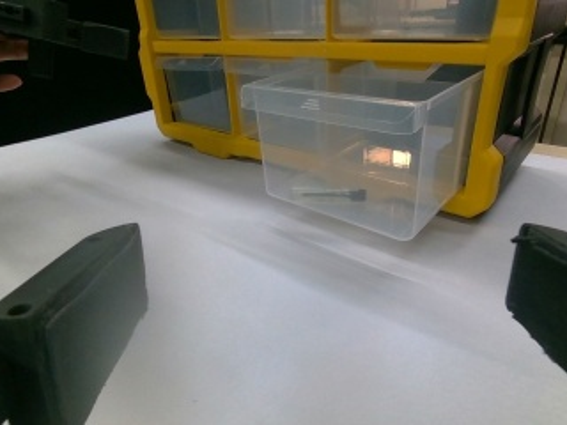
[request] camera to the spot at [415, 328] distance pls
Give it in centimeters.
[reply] 19.1 centimeters
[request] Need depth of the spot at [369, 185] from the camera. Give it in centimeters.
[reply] 22.5 centimeters
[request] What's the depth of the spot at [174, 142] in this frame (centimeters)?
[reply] 48.6 centimeters
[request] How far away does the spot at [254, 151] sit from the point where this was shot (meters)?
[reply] 0.389 meters
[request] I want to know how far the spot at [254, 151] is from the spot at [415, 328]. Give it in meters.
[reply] 0.250 meters
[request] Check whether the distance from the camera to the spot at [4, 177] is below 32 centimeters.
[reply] no
